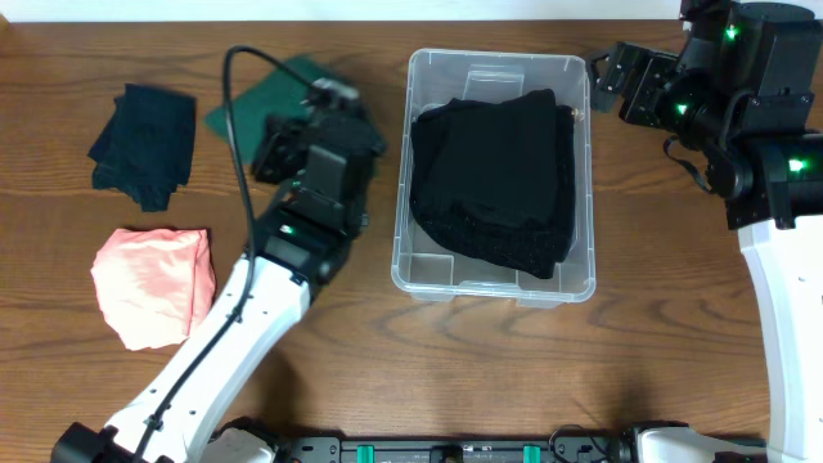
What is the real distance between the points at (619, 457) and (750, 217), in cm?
39.7
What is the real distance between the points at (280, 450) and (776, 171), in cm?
58.7
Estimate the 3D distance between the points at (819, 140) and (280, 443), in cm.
61.3
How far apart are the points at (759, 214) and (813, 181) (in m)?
0.041
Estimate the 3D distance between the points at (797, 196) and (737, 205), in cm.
4.3
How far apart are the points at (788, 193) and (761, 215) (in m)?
0.022
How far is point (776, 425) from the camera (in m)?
0.422
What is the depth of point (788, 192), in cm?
40.7
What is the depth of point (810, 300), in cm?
39.8
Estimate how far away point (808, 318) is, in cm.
39.6
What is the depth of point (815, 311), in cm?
39.7
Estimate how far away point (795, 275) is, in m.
0.401
